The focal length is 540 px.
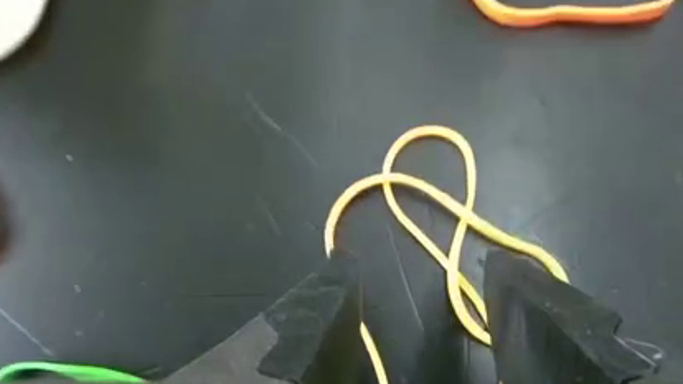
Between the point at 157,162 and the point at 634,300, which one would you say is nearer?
the point at 634,300

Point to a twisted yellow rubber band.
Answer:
(421, 264)

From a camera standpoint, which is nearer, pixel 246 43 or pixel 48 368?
pixel 48 368

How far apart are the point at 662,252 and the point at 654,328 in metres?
0.020

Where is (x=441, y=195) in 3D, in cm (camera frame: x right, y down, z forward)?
(2.7, 0.1, 14.2)

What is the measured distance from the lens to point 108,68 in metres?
0.163

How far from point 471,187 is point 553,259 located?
1.13 inches

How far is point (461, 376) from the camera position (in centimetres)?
13.2

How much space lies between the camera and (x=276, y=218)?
14.7 cm

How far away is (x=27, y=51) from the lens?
16.7 centimetres

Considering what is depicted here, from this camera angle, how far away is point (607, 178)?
14.2cm

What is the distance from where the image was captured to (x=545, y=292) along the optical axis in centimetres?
8.1

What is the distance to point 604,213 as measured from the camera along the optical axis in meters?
0.140

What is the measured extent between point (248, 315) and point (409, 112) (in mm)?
71

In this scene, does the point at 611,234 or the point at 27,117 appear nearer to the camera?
the point at 611,234

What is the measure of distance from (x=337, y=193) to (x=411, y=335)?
4.2cm

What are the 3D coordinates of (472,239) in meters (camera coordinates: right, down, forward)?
(0.035, 0.013, 0.141)

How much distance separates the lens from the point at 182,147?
0.507 ft
